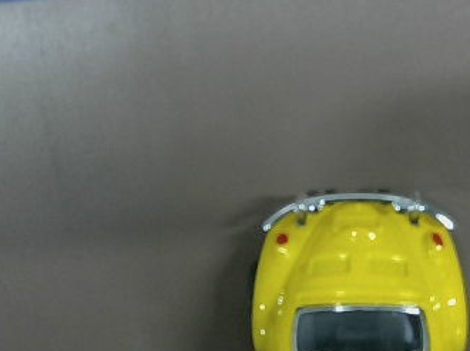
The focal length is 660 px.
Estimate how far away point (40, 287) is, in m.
0.16
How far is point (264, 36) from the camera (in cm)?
14.7
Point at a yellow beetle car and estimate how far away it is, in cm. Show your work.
Position in the image: (359, 287)
Edges: (255, 350), (463, 350)
Span in the image = 463 − 255 = 208 px
Real span ≈ 4.3 cm
Distance from the camera = focal length × real span ÷ span in the image = 660 × 4.3 ÷ 208 = 13.6 cm
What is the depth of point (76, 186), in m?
0.16
